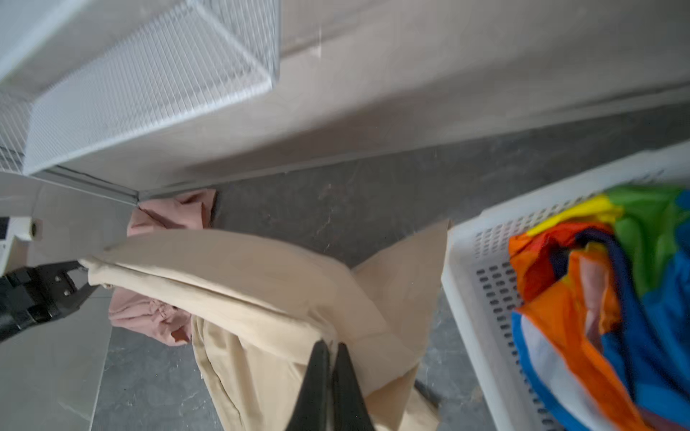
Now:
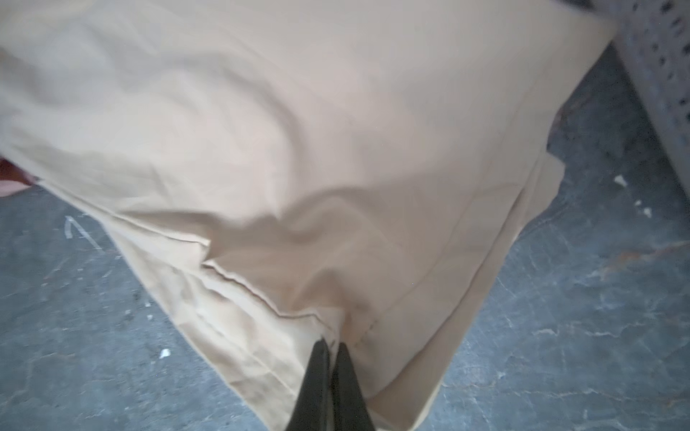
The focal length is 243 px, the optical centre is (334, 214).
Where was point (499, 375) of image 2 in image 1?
out of view
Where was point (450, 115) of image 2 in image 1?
[411, 400]
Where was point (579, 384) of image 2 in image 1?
out of view
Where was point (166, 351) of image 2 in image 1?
out of view
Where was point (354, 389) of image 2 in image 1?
on the gripper
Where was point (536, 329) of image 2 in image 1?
out of view
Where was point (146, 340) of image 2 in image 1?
out of view
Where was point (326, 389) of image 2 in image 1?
on the gripper
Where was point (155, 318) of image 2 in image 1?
out of view
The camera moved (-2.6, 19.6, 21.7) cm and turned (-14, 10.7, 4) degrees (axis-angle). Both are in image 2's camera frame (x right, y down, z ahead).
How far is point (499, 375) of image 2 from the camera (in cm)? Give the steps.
Match in image 1: out of view, so can't triangulate
Estimated depth: about 17.5 cm
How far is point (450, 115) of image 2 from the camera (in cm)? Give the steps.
Match in image 1: (411, 400)
Lens distortion: small, but non-square pixels can throw off triangulation
Estimated depth: about 15.6 cm
